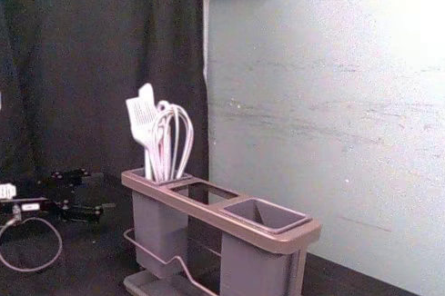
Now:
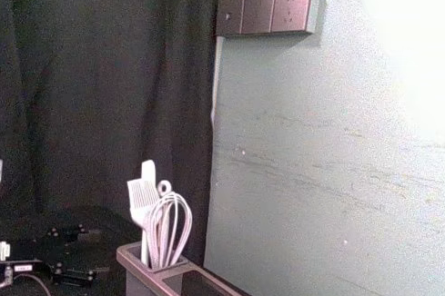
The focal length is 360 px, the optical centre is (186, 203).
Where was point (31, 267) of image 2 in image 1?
[38, 206]
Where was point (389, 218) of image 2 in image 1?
[388, 150]
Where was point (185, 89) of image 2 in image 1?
[175, 46]
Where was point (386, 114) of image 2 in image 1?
[379, 45]
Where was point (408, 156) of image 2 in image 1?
[403, 84]
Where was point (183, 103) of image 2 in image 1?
[175, 61]
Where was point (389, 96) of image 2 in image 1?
[381, 25]
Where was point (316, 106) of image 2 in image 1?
[308, 47]
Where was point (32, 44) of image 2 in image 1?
[18, 5]
